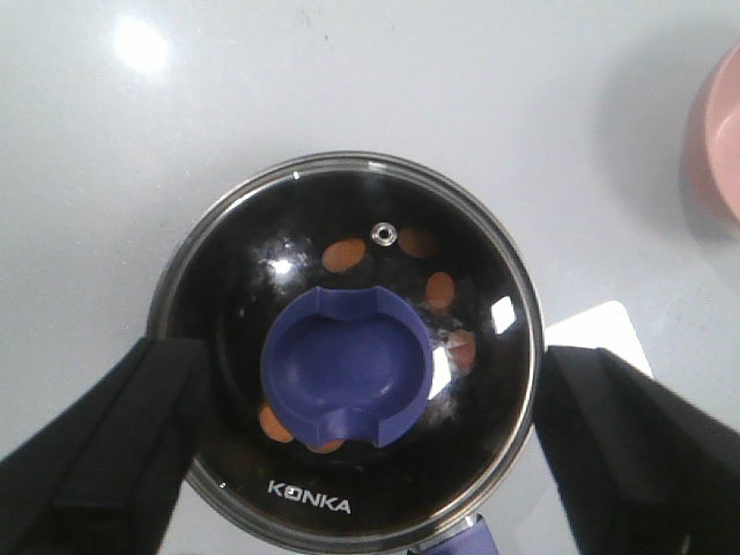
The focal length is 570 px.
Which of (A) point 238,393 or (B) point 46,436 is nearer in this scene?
(B) point 46,436

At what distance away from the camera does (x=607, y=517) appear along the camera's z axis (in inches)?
3.02

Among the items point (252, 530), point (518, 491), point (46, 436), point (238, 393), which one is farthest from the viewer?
point (518, 491)

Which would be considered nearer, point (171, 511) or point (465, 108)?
point (171, 511)

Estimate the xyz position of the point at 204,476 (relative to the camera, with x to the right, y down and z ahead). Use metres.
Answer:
(-0.071, 0.095, 0.242)

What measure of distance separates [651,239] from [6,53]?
39.7cm

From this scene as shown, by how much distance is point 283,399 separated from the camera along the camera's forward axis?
0.198m

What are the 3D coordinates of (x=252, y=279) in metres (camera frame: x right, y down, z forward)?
(-0.066, 0.015, 0.318)

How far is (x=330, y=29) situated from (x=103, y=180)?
16.0 centimetres

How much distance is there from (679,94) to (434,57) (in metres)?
0.151

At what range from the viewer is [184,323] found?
26.1 centimetres

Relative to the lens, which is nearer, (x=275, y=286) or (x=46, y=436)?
(x=46, y=436)

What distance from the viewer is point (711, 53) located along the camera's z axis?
347 mm

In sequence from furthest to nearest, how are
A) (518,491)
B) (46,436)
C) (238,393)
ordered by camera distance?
(518,491) → (238,393) → (46,436)

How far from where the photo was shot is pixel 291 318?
197 mm

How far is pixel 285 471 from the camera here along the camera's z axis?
273mm

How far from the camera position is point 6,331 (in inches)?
12.85

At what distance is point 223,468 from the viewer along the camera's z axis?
252 mm

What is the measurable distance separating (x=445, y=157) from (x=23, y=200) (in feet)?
0.810

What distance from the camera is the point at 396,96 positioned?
342 mm

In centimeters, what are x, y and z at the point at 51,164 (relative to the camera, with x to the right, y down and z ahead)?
(-18.5, -5.0, 33.1)

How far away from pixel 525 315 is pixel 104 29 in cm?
28.7

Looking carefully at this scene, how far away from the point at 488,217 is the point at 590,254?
4.98 inches
